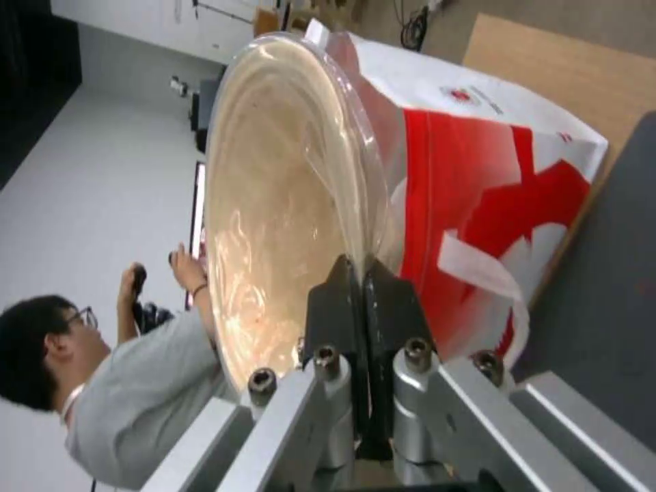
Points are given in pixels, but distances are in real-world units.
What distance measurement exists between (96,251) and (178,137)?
1.932 meters

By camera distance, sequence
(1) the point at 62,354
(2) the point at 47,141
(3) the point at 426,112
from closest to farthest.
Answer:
(3) the point at 426,112, (1) the point at 62,354, (2) the point at 47,141

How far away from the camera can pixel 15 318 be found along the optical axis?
836mm

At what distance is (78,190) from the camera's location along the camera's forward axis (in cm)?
364.8

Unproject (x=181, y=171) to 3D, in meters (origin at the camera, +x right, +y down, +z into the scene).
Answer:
(-1.928, -0.784, 4.347)

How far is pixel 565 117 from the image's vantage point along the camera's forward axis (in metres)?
0.406

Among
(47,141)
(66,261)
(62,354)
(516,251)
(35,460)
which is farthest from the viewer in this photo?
(47,141)

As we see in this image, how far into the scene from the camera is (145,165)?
4200mm

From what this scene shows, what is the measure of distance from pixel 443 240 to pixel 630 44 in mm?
1153

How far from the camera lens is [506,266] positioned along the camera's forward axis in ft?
1.156

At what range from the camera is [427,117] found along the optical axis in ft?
0.941

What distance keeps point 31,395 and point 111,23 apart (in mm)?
4864

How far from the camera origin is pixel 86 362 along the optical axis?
0.863m

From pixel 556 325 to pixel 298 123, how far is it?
430mm

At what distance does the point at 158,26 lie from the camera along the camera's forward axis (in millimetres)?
4443

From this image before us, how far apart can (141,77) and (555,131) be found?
18.813 ft

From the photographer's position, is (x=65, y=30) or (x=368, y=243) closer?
(x=368, y=243)

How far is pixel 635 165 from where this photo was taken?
0.369 metres

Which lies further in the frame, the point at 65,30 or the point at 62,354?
the point at 65,30

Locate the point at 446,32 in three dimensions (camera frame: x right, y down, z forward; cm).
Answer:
(63.2, -86.6, 173.7)

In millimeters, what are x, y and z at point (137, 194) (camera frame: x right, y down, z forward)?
(-2242, -495, 3879)

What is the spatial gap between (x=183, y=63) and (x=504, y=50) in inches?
208.19
